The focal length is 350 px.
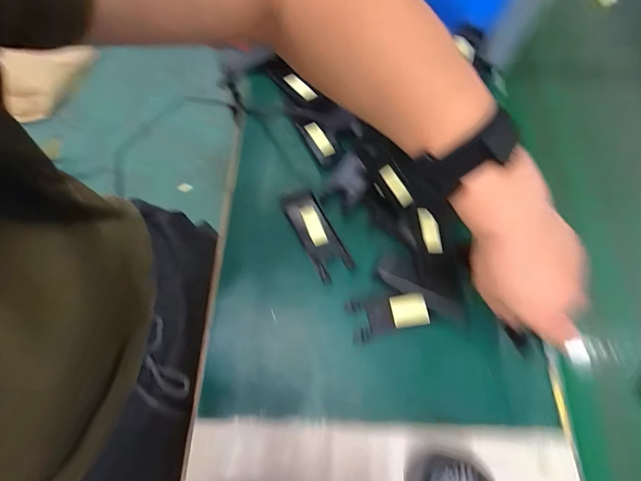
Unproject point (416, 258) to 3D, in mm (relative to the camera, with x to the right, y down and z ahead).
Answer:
(97, 19, 358)

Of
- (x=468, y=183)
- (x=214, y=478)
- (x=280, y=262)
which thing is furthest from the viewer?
(x=280, y=262)

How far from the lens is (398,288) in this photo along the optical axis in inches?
13.76

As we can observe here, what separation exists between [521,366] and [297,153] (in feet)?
1.073

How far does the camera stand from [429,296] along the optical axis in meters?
0.344

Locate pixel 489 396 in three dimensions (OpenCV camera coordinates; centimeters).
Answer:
(16.0, 14.7, 33.4)

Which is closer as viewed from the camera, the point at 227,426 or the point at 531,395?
the point at 227,426

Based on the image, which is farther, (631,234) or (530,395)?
(631,234)

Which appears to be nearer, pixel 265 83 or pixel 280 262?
pixel 280 262

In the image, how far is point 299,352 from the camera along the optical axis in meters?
0.357

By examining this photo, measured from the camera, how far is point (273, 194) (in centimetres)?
40.2

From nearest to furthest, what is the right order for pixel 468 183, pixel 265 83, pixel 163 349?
pixel 468 183, pixel 163 349, pixel 265 83

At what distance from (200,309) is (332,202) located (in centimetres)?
17.9

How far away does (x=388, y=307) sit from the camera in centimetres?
35.7

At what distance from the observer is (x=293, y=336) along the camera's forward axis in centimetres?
36.5

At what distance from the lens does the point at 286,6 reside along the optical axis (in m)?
0.190

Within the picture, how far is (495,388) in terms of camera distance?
1.102 ft

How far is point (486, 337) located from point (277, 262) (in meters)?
0.226

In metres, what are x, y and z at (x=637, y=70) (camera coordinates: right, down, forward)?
(0.472, -0.253, 0.526)

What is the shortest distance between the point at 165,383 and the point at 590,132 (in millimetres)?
618

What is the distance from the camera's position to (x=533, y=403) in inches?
13.21

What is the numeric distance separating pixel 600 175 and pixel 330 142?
0.431 meters

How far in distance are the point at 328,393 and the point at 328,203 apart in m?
0.195
